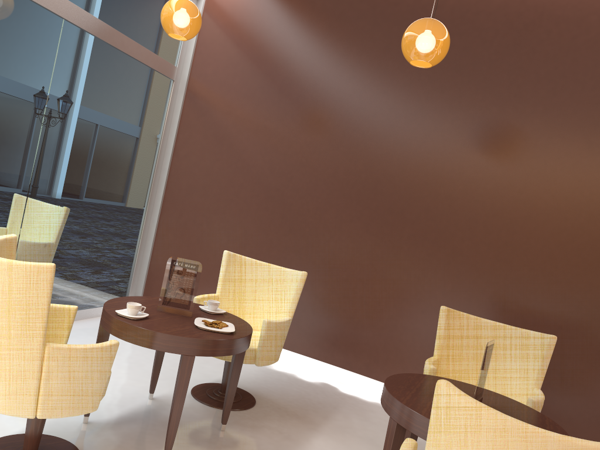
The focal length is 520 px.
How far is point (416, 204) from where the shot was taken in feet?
15.2

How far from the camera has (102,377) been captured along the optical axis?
2.33 meters

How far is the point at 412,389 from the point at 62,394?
1.63 m

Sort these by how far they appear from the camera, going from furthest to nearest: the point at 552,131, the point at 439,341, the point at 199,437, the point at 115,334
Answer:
the point at 552,131 → the point at 439,341 → the point at 199,437 → the point at 115,334

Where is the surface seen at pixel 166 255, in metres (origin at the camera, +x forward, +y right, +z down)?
(5.54, -1.43, 0.33)

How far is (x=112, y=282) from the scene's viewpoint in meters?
5.23

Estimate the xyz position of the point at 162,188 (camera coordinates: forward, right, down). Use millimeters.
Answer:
(5567, -1478, -392)

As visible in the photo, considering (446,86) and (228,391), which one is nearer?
(228,391)

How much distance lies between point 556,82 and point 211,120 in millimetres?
3250

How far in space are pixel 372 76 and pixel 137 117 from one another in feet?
7.53

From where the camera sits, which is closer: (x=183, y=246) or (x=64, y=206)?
(x=64, y=206)

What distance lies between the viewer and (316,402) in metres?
4.07

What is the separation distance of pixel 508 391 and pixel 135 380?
2567mm

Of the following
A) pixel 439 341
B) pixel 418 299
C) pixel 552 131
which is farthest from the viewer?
pixel 418 299

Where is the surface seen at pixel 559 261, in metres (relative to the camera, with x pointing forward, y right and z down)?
(4.04, 2.02, 0.28)

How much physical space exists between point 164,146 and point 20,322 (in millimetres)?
3671

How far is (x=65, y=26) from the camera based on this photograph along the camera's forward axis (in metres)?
4.03

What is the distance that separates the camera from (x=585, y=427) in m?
3.82

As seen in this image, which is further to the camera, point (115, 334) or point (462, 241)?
point (462, 241)

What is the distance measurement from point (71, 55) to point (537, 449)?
4168 mm

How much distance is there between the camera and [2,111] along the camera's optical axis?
3675 mm

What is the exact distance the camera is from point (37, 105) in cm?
395

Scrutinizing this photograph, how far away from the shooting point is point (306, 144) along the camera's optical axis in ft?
16.7
